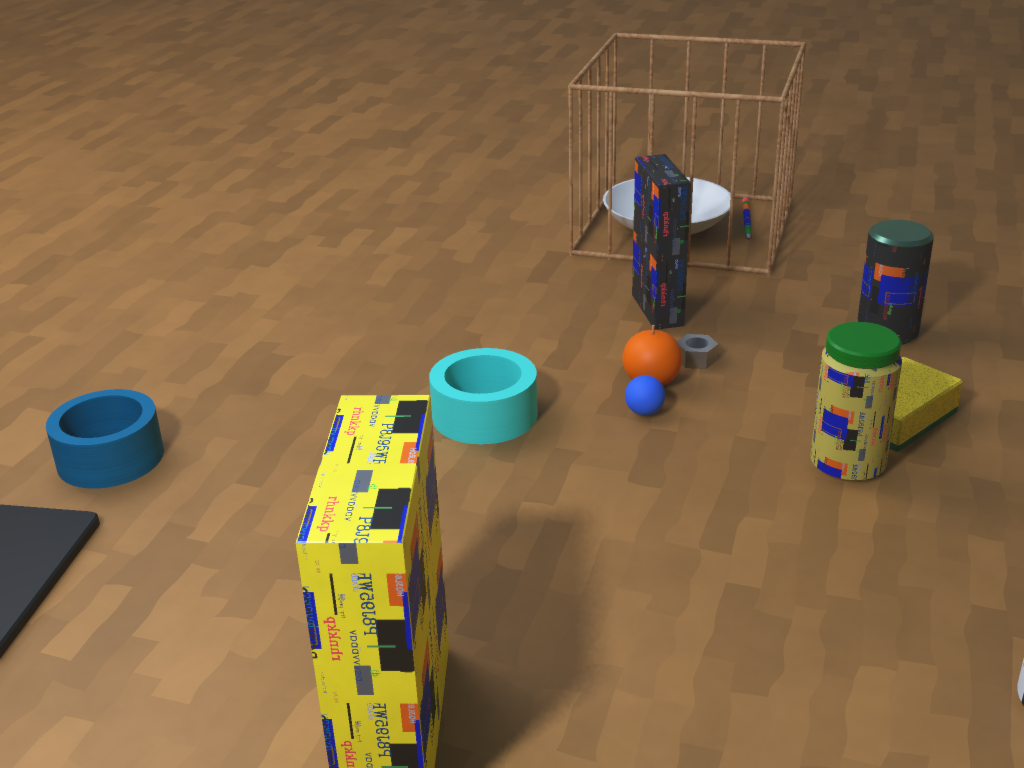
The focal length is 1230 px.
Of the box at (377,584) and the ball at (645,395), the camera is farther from the ball.
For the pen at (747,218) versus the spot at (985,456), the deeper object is the pen at (747,218).
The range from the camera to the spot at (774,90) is 212cm.
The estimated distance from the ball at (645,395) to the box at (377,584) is 54cm.
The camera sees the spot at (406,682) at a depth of 74cm.
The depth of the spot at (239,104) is 214cm.
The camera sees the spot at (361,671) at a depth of 74cm.
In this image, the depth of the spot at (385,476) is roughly 74cm.
